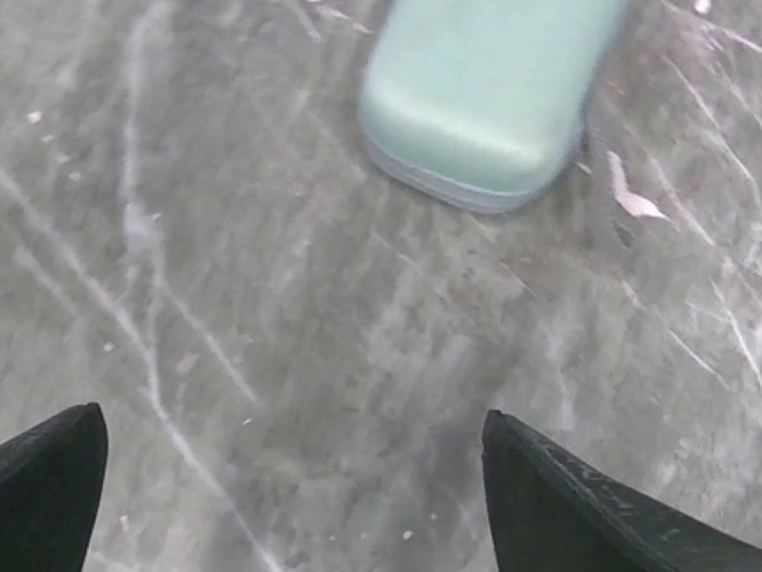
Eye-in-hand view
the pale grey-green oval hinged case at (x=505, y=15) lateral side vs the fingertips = Right
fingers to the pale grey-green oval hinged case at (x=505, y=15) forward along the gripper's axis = 157 mm
